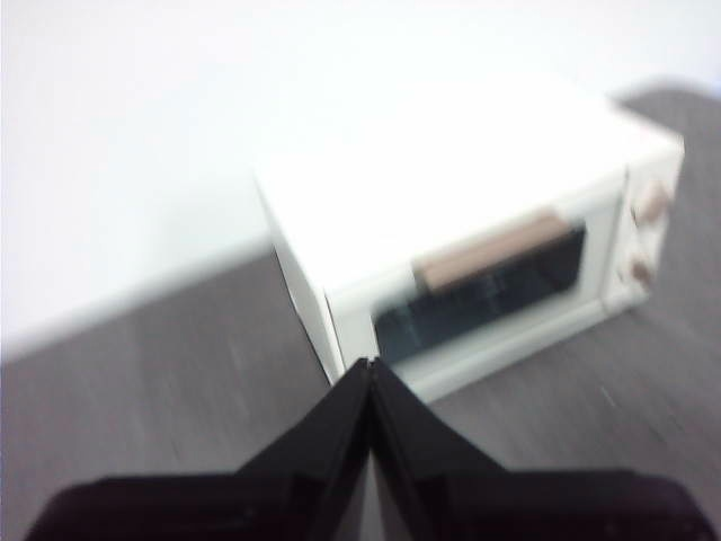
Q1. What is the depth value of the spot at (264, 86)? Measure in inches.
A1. The depth of the spot at (264, 86) is 25.2 inches.

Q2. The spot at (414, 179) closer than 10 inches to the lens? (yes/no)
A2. no

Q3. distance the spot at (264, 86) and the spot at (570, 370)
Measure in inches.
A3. Measured in 3D, the distance from the spot at (264, 86) to the spot at (570, 370) is 19.3 inches.

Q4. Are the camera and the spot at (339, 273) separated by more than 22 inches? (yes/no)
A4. no

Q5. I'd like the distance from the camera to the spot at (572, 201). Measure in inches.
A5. From where the picture was taken, the spot at (572, 201) is about 17.3 inches away.

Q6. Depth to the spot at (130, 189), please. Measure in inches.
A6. The spot at (130, 189) has a depth from the camera of 25.0 inches.

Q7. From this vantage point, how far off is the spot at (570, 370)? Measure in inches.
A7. In this image, the depth of the spot at (570, 370) is roughly 21.3 inches.

